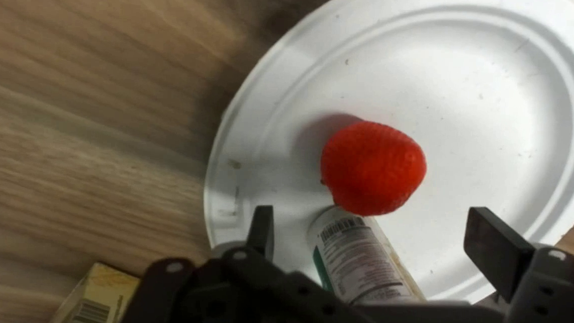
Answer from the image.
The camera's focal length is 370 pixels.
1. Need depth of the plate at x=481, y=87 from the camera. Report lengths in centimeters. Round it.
Approximately 18cm.
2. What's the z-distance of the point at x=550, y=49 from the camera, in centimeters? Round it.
Its depth is about 16cm.
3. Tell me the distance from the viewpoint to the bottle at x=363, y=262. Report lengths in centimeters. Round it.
The depth is 16cm.
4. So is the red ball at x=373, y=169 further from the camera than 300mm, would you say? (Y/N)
N.
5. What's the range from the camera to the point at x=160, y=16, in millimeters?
Approximately 146mm.
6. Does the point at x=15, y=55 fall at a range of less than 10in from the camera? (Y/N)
Y.
